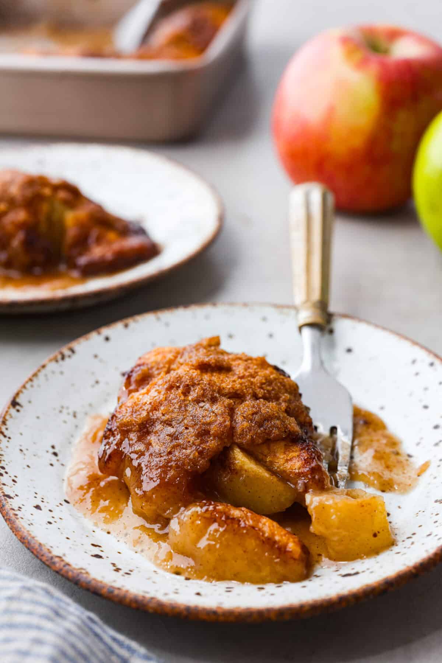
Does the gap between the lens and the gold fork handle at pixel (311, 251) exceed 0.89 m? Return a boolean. False
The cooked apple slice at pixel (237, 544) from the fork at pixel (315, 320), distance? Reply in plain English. The distance from the cooked apple slice at pixel (237, 544) to the fork at pixel (315, 320) is 0.142 m.
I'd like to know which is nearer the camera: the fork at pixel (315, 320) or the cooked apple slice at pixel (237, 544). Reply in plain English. Weighing the fork at pixel (315, 320) against the cooked apple slice at pixel (237, 544) for camera distance, the nearer is the cooked apple slice.
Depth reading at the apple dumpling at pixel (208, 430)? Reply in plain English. The z-distance from the camera to the apple dumpling at pixel (208, 430) is 0.405 m.
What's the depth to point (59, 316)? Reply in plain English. From the lens, point (59, 316) is about 0.557 m away.
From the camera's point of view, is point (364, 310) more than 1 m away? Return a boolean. False
